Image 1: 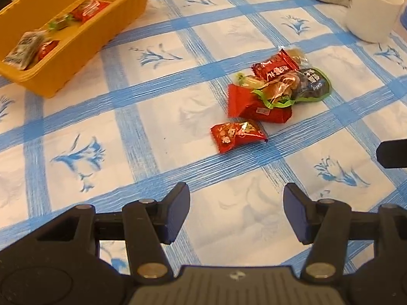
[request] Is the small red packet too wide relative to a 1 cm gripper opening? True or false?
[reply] True.
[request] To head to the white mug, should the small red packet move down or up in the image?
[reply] Up.
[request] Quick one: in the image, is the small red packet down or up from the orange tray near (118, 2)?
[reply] Down.
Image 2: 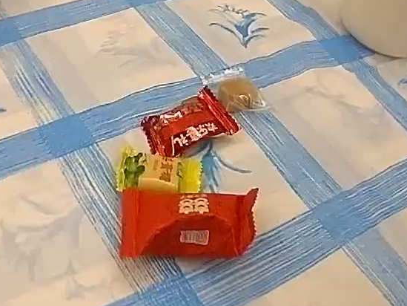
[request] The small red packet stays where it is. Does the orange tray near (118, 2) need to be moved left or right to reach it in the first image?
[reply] Right.
